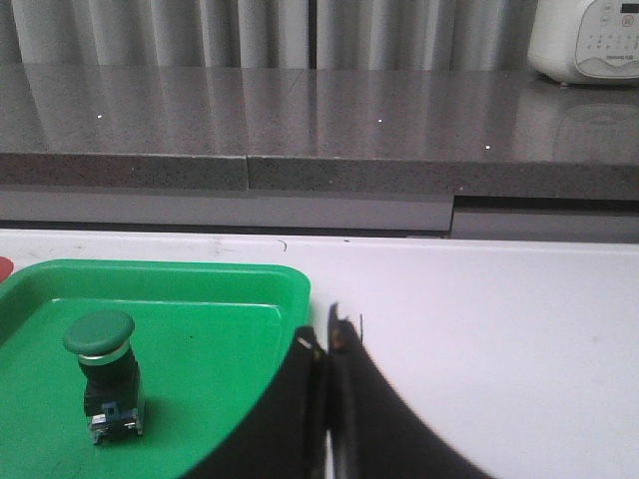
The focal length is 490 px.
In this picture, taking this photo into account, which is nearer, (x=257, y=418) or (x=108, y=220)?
(x=257, y=418)

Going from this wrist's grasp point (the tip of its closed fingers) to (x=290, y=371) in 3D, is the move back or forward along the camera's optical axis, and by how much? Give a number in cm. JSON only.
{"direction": "back", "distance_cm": 2.7}

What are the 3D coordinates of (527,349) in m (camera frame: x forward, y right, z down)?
(0.384, 0.164, 0.095)

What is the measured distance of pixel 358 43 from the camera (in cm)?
111.0

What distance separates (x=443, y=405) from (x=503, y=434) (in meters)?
0.040

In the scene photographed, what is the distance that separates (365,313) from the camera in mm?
427

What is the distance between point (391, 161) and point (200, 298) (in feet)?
0.778

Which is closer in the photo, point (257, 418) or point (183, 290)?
point (257, 418)

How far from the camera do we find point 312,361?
0.093 meters

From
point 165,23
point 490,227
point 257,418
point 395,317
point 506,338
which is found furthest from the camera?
point 165,23

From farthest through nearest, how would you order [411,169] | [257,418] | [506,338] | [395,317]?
[411,169] → [395,317] → [506,338] → [257,418]

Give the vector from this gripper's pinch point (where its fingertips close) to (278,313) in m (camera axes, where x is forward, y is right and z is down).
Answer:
(0.306, -0.036, 0.042)

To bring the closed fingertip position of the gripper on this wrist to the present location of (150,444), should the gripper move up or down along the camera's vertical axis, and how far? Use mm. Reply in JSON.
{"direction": "down", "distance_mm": 100}

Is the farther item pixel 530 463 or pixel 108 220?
pixel 108 220

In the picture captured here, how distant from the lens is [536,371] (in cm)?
36.2

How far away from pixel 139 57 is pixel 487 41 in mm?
740

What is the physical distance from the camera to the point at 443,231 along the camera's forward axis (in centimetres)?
56.0

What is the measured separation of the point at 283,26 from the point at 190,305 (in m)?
0.821

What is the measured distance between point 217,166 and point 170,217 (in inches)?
3.75

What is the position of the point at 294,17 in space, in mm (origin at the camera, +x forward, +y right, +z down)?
(1067, -49, -455)

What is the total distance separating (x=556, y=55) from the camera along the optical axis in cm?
85.3

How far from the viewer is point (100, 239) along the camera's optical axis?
554 mm

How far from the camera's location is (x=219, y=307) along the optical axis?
42.9 centimetres

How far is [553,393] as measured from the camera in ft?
1.124

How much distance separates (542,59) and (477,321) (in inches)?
26.08

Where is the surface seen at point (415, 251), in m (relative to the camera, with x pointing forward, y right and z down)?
(0.526, 0.106, 0.026)

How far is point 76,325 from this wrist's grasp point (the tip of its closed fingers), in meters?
0.225
